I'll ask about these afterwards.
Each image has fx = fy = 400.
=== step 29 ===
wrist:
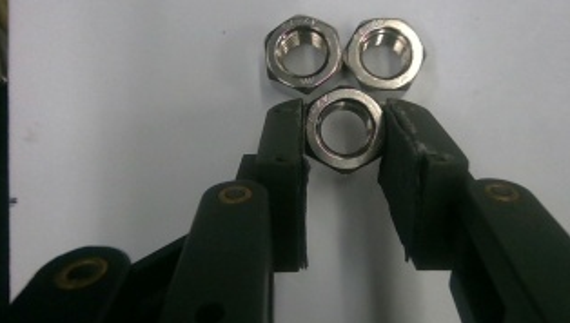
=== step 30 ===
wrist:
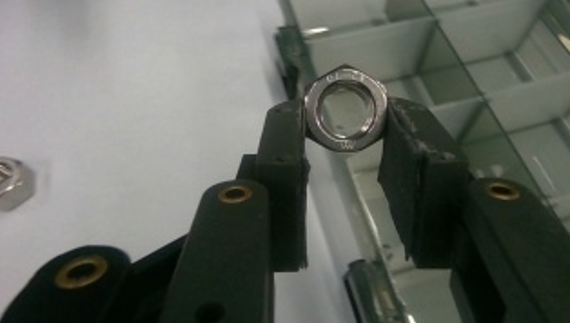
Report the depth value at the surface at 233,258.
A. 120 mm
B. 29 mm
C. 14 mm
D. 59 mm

D

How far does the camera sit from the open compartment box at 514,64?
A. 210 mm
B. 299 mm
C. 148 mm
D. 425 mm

A

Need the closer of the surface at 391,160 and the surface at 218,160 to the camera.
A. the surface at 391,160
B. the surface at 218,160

A

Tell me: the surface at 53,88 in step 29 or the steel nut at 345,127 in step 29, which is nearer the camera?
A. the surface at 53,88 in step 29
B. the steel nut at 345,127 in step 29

B

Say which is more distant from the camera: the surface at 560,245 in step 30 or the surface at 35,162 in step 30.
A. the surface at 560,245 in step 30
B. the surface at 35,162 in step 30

B

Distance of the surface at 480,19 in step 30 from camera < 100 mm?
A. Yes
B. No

B

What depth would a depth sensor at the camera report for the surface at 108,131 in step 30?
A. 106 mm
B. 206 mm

B

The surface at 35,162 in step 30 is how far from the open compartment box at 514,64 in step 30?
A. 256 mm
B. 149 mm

A

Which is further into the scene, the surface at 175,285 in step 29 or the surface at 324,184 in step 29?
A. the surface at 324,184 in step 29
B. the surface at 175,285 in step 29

A

